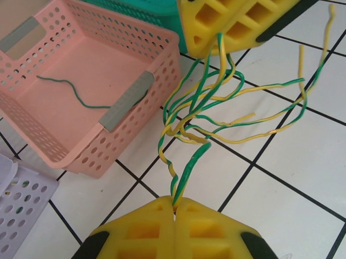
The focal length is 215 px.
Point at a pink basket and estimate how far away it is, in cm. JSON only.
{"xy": [162, 59], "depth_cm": 24.6}
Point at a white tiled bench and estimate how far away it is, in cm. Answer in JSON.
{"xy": [292, 178], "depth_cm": 23.2}
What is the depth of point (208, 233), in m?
0.073
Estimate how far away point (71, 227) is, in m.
0.265
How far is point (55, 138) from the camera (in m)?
0.333
